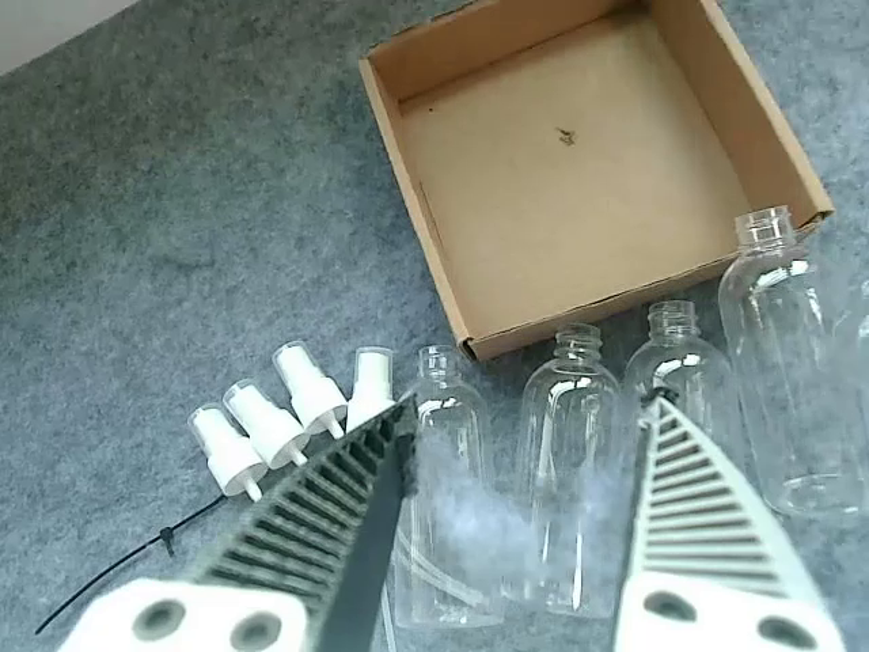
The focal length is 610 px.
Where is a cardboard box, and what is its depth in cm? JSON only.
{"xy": [598, 205], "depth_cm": 29.1}
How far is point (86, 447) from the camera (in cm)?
31.5
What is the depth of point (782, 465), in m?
0.249
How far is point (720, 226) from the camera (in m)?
0.277
